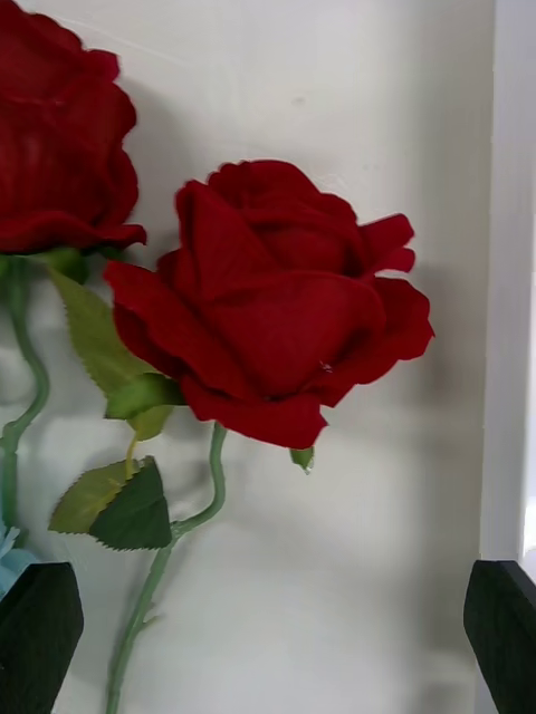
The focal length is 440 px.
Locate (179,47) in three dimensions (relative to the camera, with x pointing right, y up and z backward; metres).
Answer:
(-0.029, 0.110, -0.153)

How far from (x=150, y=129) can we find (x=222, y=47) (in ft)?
0.124

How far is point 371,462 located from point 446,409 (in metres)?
0.037

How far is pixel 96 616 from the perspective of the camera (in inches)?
8.32

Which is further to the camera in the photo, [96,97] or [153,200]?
[153,200]

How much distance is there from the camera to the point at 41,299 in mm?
178

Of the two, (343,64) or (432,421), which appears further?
(432,421)

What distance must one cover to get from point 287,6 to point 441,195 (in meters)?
0.083

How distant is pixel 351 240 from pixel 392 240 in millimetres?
15

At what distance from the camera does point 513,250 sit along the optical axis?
0.128 m

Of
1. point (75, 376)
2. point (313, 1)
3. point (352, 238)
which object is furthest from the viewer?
point (75, 376)

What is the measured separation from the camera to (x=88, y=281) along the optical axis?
0.171m

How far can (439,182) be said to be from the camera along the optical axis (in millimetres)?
155

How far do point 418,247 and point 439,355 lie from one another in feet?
0.138

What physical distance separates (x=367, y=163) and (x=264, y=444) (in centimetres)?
11.5

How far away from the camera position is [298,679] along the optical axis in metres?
0.209

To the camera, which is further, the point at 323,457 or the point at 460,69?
the point at 323,457

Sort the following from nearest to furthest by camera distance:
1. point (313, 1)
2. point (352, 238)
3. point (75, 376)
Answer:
point (352, 238) < point (313, 1) < point (75, 376)

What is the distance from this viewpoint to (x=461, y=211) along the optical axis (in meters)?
0.157

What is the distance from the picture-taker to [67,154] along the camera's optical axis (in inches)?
4.62

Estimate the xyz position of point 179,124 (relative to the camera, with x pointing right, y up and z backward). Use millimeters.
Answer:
(-30, 85, -158)

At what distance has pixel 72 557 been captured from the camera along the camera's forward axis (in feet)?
0.672

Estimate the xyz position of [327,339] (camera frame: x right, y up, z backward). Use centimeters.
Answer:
(1.6, 0.5, -10.8)
